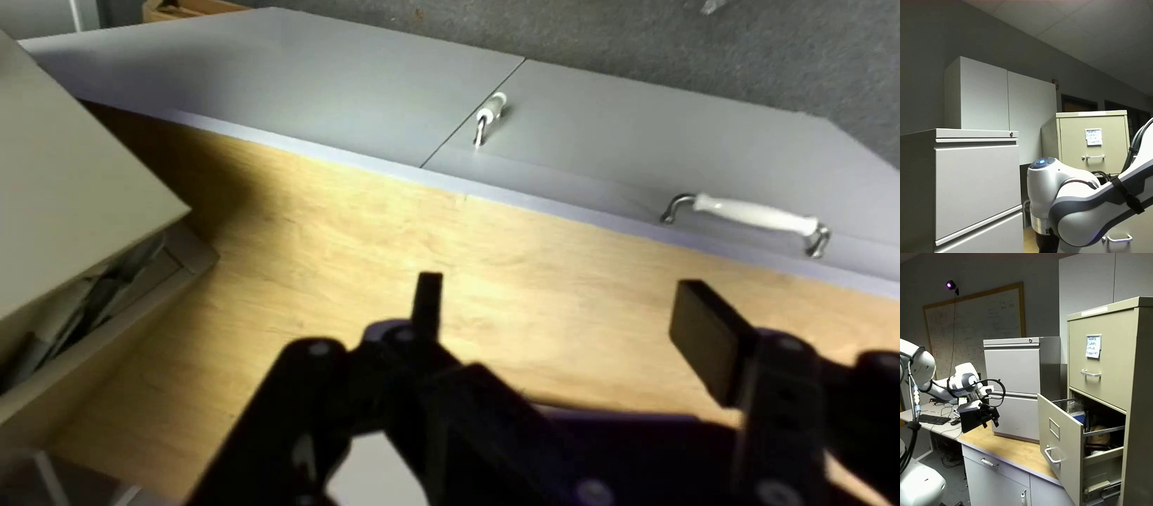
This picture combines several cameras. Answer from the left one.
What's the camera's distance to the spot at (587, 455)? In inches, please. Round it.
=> 3 in
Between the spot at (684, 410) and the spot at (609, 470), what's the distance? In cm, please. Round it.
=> 33 cm
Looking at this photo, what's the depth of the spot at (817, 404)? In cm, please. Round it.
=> 9 cm
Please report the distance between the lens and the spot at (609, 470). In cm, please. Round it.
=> 7 cm
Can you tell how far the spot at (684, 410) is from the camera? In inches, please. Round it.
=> 14 in
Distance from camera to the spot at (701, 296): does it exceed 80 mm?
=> yes
